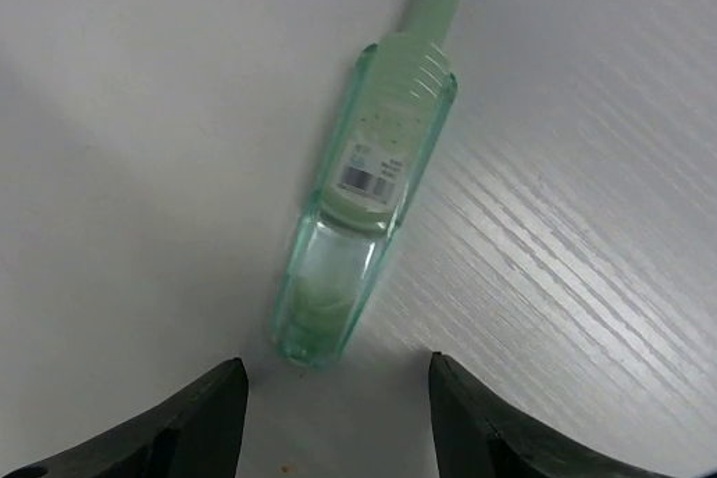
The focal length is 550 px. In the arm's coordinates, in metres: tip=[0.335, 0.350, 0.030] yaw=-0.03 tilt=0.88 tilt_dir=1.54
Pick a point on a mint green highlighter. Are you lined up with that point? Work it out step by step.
Mint green highlighter: at (403, 86)
Where the gripper would land if lowered straight down: (336, 368)
Gap right in the image: about 0.019 m
Gap up in the image: about 0.073 m
Image right, in the arm's axes = (cos(yaw), sin(yaw)) = (cos(-0.03), sin(-0.03)) = (1.000, -0.030)
Image up, in the arm's axes = (-sin(yaw), cos(yaw)) = (0.030, 1.000)
Move = gap right * image right + gap up * image up = 0.019 * (1.000, -0.030) + 0.073 * (0.030, 1.000) = (0.021, 0.072) m
New position = tip + move = (0.335, 0.350) + (0.021, 0.072) = (0.356, 0.422) m
Distance to move = sqrt(0.021^2 + 0.072^2) = 0.075 m
Lined up (within 0.02 m)? 0.075 >= 0.02, so no
